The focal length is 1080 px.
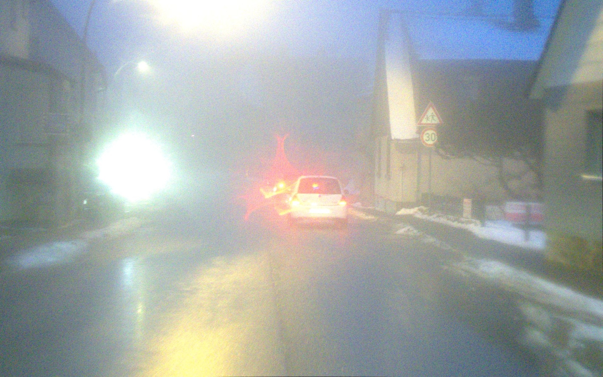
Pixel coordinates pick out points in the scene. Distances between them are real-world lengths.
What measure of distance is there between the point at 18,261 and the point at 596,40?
9250mm

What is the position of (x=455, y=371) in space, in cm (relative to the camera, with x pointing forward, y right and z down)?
(829, 120, 143)

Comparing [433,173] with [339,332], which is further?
[433,173]

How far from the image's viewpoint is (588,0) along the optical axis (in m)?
15.6

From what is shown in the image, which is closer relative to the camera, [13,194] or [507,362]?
[507,362]

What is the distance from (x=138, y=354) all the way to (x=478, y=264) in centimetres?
1027

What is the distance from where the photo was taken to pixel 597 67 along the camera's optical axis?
50.5ft

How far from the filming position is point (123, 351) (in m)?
8.82

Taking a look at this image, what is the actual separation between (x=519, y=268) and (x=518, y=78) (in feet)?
44.3

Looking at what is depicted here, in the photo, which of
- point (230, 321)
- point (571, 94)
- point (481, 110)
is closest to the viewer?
point (230, 321)

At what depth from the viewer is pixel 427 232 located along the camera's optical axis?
26265 mm

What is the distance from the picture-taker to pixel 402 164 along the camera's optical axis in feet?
119

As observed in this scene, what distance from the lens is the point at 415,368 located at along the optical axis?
27.2 feet

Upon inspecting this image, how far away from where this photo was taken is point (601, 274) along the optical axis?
15146 mm

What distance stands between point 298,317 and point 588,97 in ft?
21.7

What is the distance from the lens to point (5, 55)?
81.1 ft

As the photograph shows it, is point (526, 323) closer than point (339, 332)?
No

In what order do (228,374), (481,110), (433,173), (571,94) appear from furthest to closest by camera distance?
(433,173) > (481,110) > (571,94) > (228,374)

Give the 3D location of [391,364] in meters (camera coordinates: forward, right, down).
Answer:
(8.52, 0.73, 1.41)

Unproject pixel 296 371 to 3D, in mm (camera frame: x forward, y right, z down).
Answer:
(8138, -27, 1403)

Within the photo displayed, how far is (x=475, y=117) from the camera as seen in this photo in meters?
32.7

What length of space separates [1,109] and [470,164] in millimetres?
17246

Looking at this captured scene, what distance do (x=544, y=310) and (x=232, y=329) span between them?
11.8 ft
